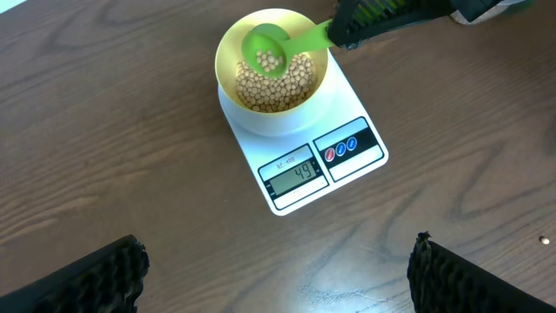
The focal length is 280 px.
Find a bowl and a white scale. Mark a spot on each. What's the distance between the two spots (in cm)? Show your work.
Bowl: at (282, 123), depth ≈ 30.7 cm
White scale: at (304, 163), depth ≈ 32.9 cm
Difference across the image ≈ 5.2 cm
Depth difference = 32.9 - 30.7 = 2.2 cm
Total distance = √(difference across the image² + depth difference²) = √(5.2² + 2.2²) = 5.6 cm
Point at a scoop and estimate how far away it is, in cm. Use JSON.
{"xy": [267, 37], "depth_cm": 23.4}
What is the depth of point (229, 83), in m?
0.31
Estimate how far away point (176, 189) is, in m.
0.35
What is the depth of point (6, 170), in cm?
38.0
